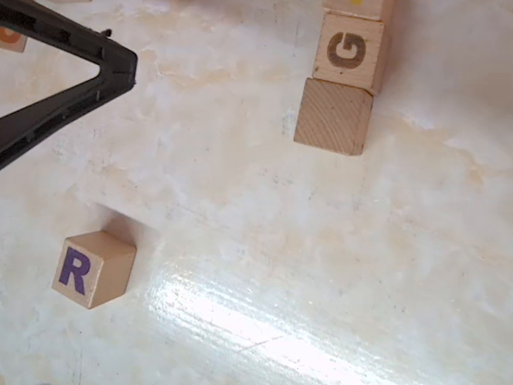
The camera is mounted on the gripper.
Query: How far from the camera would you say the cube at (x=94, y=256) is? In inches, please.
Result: 10.4 in
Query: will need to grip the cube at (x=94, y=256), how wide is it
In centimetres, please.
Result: 4.0 cm
